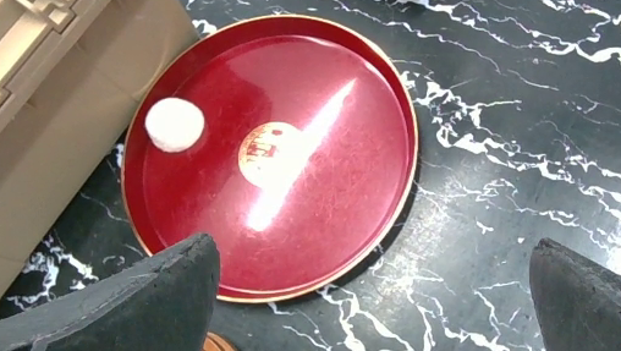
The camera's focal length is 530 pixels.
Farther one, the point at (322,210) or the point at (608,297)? the point at (322,210)
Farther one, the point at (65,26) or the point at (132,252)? the point at (132,252)
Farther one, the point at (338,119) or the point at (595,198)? the point at (338,119)
